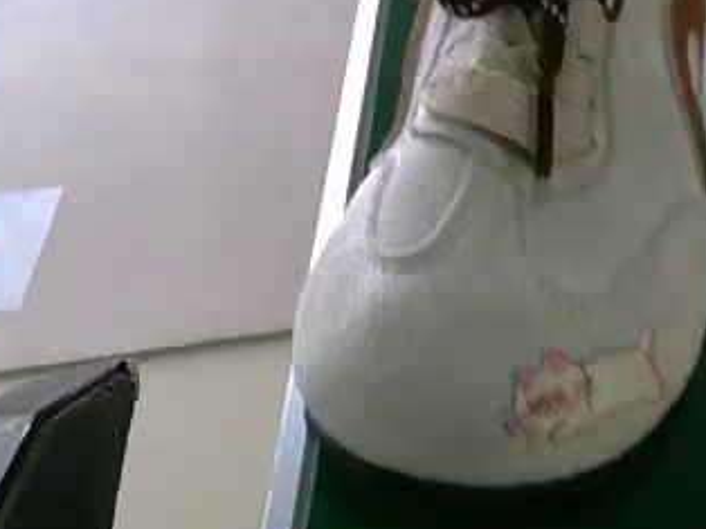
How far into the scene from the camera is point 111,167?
0.33 m

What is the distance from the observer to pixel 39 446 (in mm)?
75

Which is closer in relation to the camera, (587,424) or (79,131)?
(587,424)

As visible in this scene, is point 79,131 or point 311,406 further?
point 79,131

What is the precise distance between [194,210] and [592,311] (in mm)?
197

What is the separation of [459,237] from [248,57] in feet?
0.80

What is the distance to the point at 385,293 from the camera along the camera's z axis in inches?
5.51

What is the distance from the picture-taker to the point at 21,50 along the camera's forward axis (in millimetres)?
384

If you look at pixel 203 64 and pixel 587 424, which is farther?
pixel 203 64

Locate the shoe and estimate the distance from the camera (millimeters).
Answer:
(547,257), 138 millimeters

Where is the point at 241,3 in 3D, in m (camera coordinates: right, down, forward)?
(-0.047, -0.110, 0.388)

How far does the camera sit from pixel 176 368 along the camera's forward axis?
0.27 meters

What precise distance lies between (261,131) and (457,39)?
18.3 cm

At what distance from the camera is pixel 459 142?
0.477 feet

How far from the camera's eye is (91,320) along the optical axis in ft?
0.92

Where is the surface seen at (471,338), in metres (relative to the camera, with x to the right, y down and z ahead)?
(0.018, 0.011, 0.135)

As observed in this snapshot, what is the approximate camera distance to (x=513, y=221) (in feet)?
0.46
